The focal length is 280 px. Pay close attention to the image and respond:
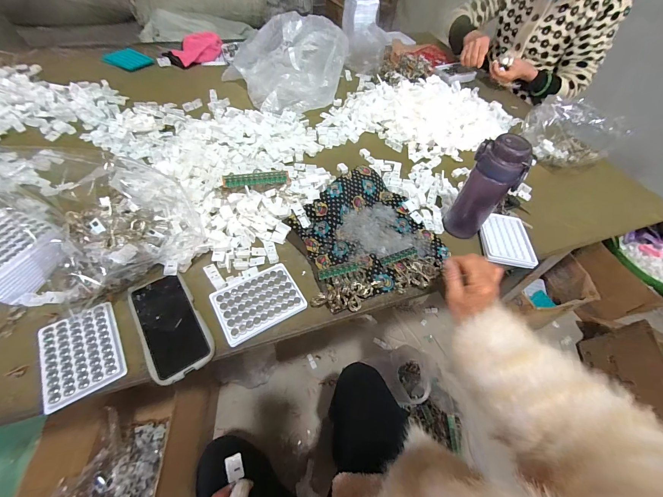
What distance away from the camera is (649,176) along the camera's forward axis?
1.327 metres

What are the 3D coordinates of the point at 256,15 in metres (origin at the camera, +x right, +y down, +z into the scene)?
(-0.541, -1.685, 2.042)

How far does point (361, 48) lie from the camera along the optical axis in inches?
43.26

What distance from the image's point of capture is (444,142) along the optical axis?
0.757 metres

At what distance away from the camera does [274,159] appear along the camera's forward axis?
2.237 feet

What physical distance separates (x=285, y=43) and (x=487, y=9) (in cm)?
81.6

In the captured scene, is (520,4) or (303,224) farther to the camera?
(520,4)

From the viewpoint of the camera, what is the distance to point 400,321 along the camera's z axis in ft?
3.992

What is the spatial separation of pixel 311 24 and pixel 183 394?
3.713ft

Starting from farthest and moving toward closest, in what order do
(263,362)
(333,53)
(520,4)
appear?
(520,4) > (263,362) > (333,53)

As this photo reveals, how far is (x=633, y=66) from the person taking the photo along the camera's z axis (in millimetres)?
1376

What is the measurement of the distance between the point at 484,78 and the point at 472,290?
108.6 centimetres

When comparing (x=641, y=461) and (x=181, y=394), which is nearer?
(x=641, y=461)

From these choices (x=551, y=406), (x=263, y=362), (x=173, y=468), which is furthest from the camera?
(x=263, y=362)

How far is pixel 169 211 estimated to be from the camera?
50.6 centimetres

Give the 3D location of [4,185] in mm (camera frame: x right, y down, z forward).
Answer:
(-658, -127, 571)

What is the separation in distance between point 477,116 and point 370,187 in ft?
1.562

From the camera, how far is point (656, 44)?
4.198ft

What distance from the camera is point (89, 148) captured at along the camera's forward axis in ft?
2.164

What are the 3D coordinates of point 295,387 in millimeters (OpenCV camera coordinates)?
(-132, 514, 1045)

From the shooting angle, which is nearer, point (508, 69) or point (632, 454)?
point (632, 454)

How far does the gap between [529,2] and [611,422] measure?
132.3 cm

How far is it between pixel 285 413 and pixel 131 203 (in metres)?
0.857
